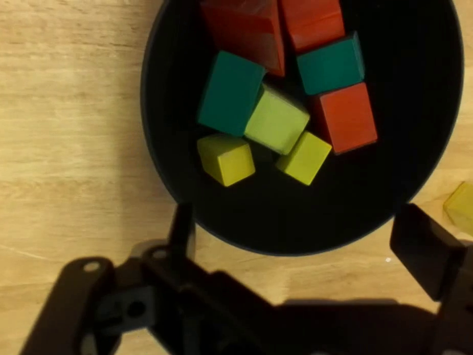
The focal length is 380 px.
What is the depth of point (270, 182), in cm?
25.6
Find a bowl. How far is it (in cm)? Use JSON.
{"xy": [275, 216], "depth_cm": 23.4}
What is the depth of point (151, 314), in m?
0.115
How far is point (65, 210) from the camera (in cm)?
24.8
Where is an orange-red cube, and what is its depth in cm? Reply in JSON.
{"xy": [243, 26], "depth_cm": 19.3}
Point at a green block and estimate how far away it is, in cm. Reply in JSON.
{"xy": [237, 75], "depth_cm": 19.9}
